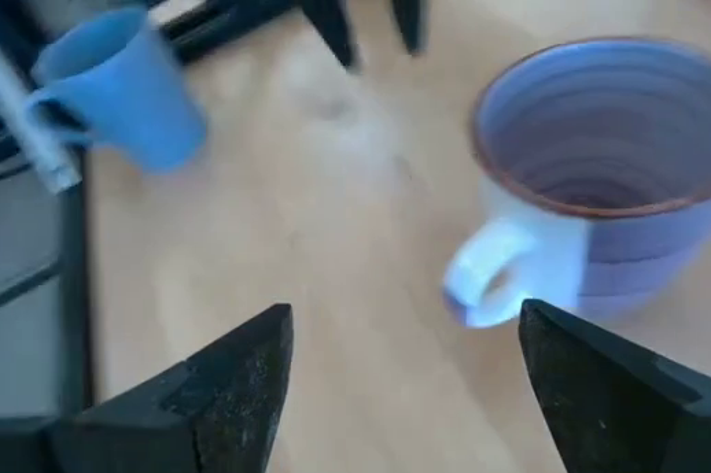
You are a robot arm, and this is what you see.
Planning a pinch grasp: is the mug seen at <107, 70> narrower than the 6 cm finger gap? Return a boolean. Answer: false
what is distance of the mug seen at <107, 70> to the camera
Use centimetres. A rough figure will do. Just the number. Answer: 30
